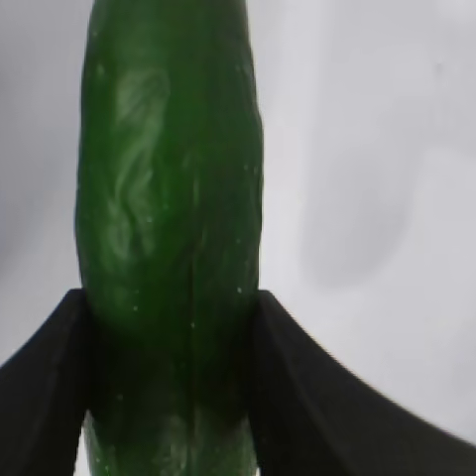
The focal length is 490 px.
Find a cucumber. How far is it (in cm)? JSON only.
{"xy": [172, 163], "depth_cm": 8.8}
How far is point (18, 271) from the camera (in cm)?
26.8
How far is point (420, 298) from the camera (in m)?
0.256
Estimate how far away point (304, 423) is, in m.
0.070
